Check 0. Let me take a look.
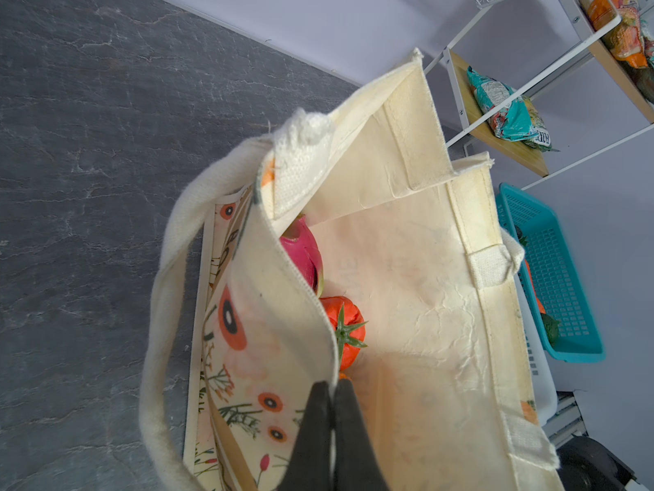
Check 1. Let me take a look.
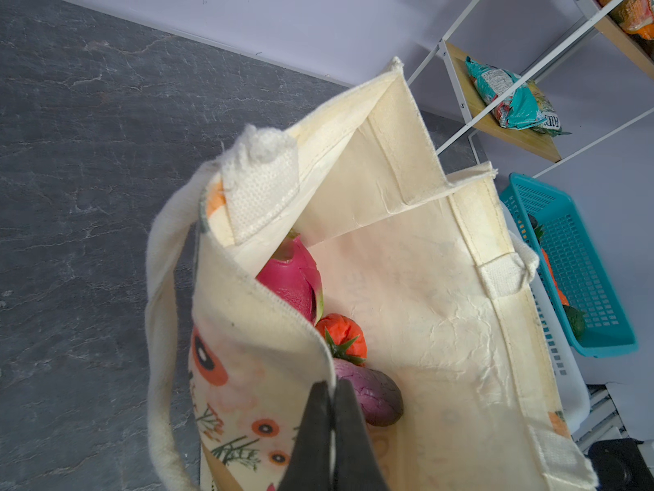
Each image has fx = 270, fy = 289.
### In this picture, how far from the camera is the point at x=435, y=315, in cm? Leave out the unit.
30.7

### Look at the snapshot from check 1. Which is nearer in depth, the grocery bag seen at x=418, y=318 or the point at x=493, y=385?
point at x=493, y=385

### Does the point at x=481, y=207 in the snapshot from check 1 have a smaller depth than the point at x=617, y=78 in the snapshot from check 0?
yep

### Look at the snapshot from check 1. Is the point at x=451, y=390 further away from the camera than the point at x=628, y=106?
nope

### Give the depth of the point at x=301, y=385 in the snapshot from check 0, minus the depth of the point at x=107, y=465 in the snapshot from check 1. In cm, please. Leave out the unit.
-14.2

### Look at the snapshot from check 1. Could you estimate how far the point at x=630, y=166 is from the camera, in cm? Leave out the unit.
61.0

